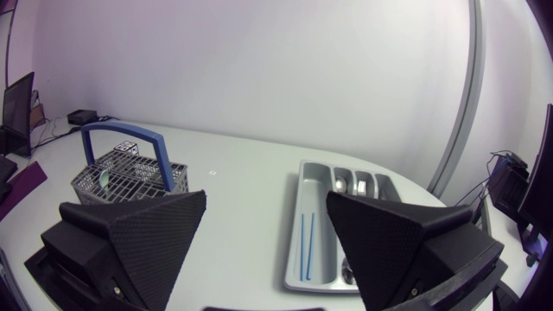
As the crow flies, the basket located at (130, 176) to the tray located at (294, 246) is 12.1 in.
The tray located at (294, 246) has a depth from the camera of 11.7 in.
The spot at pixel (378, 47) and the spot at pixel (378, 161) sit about 18.7 in from each other.
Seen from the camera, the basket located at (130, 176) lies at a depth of 11.1 in.
